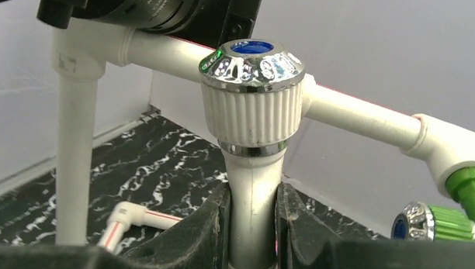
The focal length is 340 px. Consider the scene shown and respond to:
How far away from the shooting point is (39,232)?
1.720ft

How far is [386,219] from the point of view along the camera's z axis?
723 mm

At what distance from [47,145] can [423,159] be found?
27.04 inches

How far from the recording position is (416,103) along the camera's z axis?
61.8 cm

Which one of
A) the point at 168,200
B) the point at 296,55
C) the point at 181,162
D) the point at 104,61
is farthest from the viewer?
the point at 181,162

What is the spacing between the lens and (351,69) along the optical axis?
25.64 inches

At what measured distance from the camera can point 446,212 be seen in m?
0.16

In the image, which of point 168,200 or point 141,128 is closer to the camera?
point 168,200

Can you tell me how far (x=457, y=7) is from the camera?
0.54 m

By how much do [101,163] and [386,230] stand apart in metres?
0.63

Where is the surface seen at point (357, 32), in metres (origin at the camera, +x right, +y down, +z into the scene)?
(0.228, -0.193, 0.625)

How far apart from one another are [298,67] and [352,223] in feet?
2.28

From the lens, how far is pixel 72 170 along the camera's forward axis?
0.933 ft

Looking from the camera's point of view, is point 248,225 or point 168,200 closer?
point 248,225

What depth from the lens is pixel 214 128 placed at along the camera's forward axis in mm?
122

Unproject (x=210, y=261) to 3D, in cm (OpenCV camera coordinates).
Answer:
(-0.8, 3.7, 9.7)

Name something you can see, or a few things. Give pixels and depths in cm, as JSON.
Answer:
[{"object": "white faucet", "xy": [253, 101], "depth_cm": 10.9}]

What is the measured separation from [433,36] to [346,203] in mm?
394
